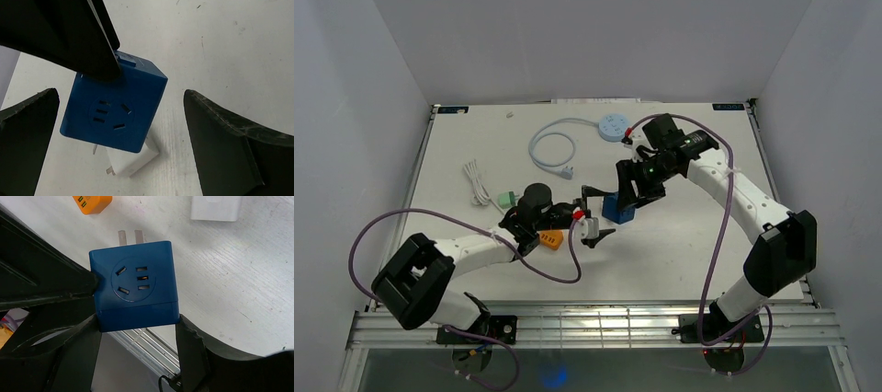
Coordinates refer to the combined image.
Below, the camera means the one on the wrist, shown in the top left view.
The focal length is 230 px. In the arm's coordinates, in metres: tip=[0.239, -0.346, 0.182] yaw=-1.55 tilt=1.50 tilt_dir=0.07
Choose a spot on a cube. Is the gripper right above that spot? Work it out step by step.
Cube: at (115, 111)
Spot straight below the gripper: (119, 94)
Error right in the image ≈ -0.006 m
Error up in the image ≈ -0.008 m
Image right, in the arm's axes = (cos(yaw), sin(yaw)) = (cos(-1.55), sin(-1.55)) = (0.021, -1.000)
Image up, in the arm's axes = (-sin(yaw), cos(yaw)) = (1.000, 0.021)
Move = error right · image right + error up · image up = -0.006 · (0.021, -1.000) + (-0.008) · (1.000, 0.021) = (-0.008, 0.006) m
New position = tip + move = (0.239, -0.346) + (-0.008, 0.006) = (0.231, -0.340) m
Distance to move = √((-0.008)² + 0.006²) = 0.010 m
Lined up (within 0.02 m)? 0.010 < 0.02, so yes
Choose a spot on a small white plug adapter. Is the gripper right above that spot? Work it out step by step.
Small white plug adapter: at (134, 161)
Spot straight below the gripper: (119, 94)
Error right in the image ≈ -0.085 m (measured in the arm's xy plane; from this camera angle, the point appears right of the landing spot)
Error up in the image ≈ -0.004 m
Image right, in the arm's axes = (cos(yaw), sin(yaw)) = (cos(-1.55), sin(-1.55)) = (0.021, -1.000)
Image up, in the arm's axes = (-sin(yaw), cos(yaw)) = (1.000, 0.021)
Move = error right · image right + error up · image up = -0.085 · (0.021, -1.000) + (-0.004) · (1.000, 0.021) = (-0.006, 0.085) m
New position = tip + move = (0.239, -0.346) + (-0.006, 0.085) = (0.233, -0.261) m
Distance to move = √((-0.006)² + 0.085²) = 0.085 m
Lined up (within 0.02 m)? 0.085 ≥ 0.02, so no
